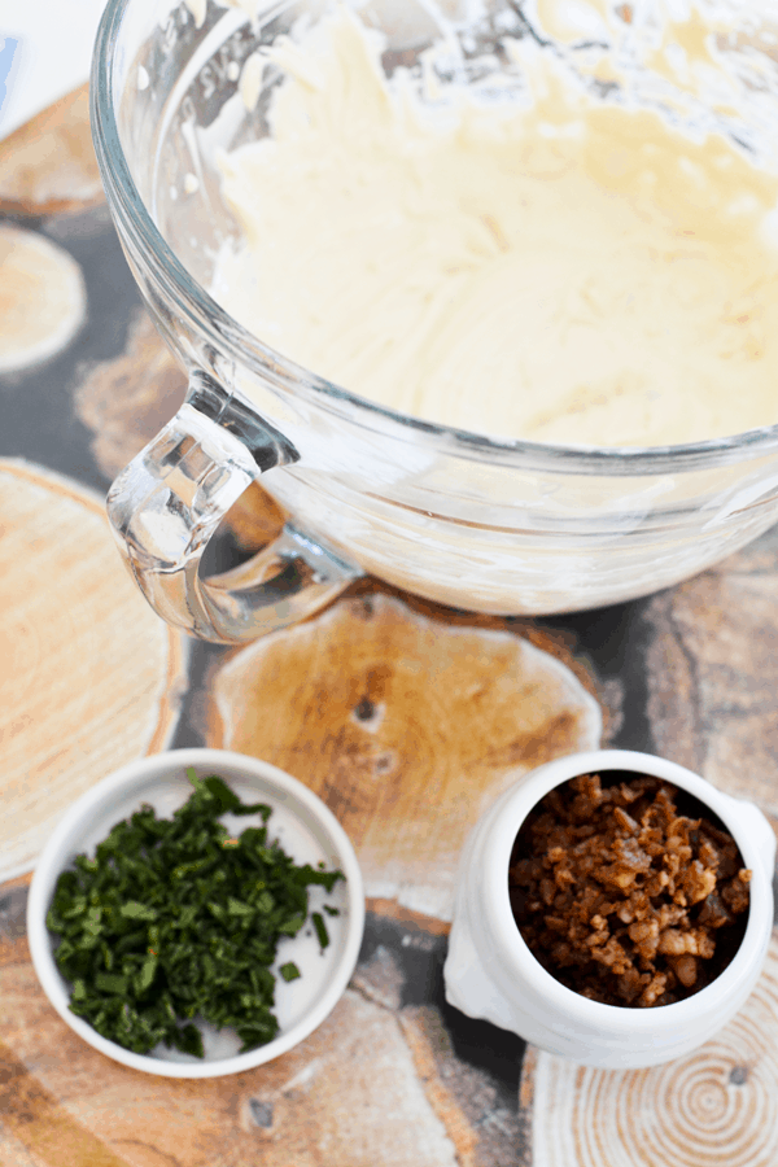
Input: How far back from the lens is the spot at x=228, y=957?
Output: 380 mm
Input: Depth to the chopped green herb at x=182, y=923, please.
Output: 382 mm
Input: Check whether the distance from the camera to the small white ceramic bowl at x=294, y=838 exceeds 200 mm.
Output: Yep
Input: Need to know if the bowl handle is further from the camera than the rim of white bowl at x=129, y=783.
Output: Nope
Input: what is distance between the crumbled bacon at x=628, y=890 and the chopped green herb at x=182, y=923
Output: 112 mm
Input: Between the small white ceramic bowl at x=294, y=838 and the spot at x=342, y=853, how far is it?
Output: 21 mm
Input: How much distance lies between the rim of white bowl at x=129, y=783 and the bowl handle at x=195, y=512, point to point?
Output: 104 mm
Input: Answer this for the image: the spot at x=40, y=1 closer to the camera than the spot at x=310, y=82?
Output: Nope
